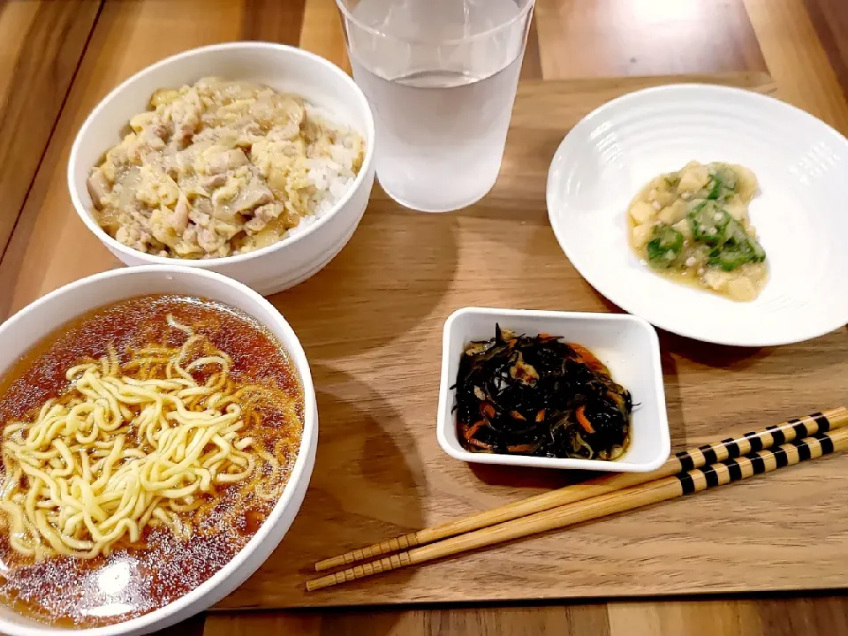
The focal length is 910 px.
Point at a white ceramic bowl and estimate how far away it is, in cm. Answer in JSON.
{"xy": [261, 71], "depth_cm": 43.3}
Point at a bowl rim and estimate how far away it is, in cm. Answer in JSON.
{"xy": [234, 258], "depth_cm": 35.8}
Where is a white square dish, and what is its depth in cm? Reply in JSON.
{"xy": [602, 341], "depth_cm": 38.0}
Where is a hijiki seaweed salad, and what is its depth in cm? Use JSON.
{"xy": [539, 399], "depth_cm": 36.2}
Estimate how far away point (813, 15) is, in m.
0.506
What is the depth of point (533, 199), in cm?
43.2
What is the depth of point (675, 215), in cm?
41.4
